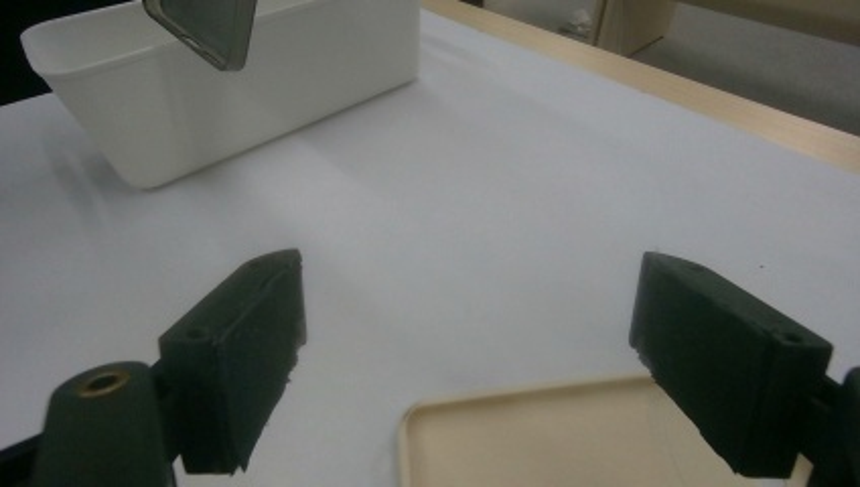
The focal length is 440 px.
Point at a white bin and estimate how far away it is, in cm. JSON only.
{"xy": [171, 114], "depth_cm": 29.5}
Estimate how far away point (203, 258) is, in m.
0.276
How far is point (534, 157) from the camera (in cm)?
33.3
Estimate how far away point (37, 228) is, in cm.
30.0
